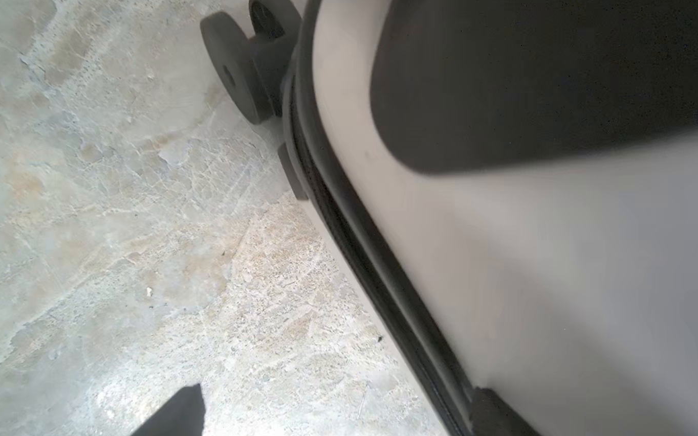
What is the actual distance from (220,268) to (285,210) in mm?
52

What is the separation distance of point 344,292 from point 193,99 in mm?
152

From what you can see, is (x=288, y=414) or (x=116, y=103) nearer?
(x=116, y=103)

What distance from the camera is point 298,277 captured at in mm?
229

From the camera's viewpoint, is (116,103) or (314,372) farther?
(314,372)

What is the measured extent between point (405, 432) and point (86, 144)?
0.892 feet

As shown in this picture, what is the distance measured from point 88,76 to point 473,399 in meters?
0.240

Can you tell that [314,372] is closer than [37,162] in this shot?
No

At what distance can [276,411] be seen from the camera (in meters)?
0.226

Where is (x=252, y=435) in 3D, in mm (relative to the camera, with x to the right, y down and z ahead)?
(-62, 128, 221)

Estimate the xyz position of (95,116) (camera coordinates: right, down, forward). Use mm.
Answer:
(-146, -55, 192)

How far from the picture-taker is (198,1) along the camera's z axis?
0.684 feet

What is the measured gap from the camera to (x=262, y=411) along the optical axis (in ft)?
0.732

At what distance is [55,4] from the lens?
0.185 meters

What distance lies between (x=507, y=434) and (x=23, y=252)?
0.238 m

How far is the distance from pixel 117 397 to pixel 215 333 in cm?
6.0

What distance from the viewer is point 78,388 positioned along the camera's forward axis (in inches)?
7.54

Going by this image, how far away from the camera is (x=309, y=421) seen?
233mm

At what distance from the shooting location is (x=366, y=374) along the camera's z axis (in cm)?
24.5

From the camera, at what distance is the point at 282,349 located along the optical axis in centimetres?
22.6

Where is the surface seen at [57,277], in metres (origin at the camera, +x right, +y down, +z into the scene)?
(-0.162, 0.030, 0.188)
